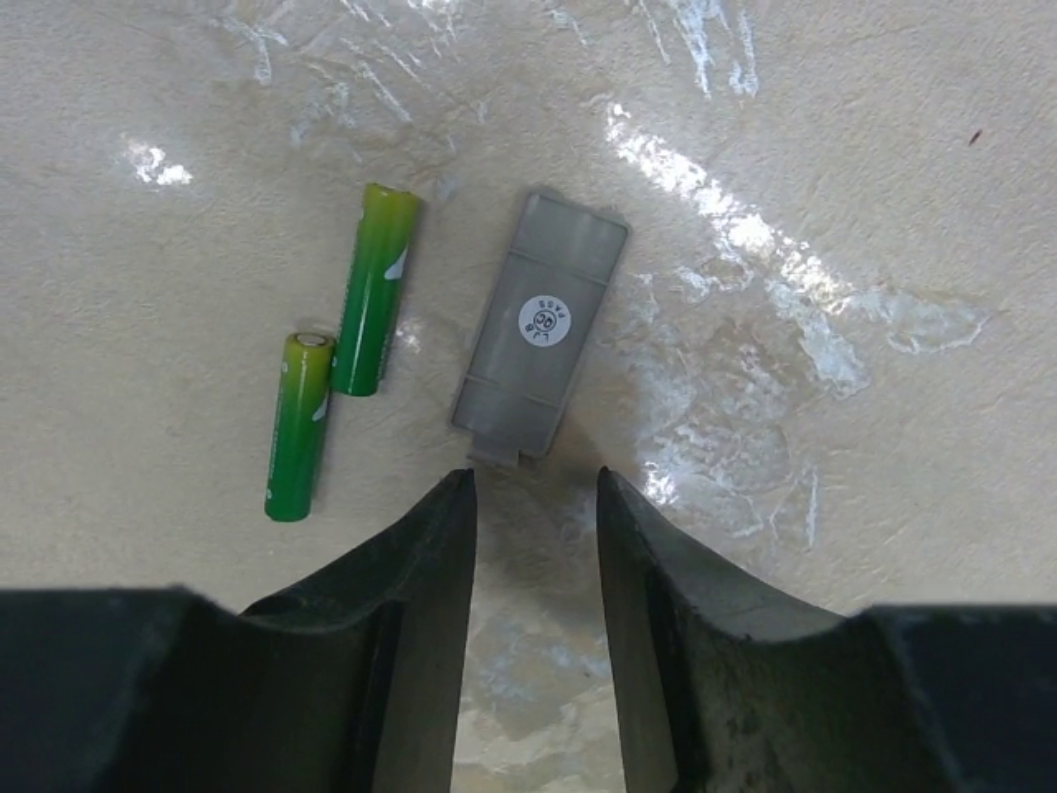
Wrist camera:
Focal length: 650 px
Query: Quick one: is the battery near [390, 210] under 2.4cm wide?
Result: Yes.
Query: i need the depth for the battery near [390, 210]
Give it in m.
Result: 0.123
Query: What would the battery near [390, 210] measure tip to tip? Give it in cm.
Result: 4.2
